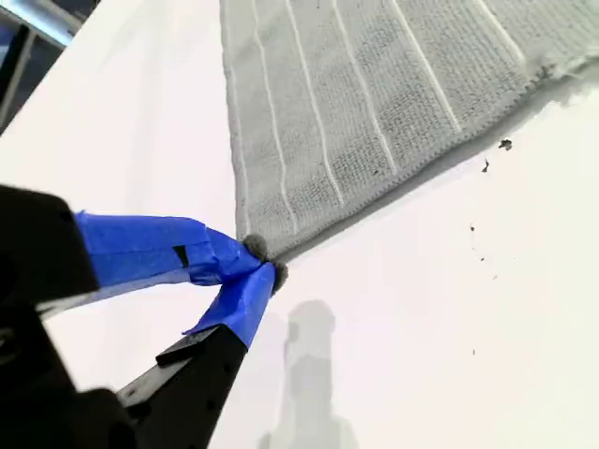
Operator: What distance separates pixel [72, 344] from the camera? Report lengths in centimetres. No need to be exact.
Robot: 27 centimetres.
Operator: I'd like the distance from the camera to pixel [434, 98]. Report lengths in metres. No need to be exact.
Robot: 0.14 metres.
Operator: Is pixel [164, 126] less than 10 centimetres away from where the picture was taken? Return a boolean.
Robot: False
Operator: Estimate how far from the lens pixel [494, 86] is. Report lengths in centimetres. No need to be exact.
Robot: 13 centimetres.
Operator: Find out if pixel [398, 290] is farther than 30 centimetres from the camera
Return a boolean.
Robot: False
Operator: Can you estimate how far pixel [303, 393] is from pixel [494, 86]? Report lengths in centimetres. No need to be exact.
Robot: 12 centimetres.
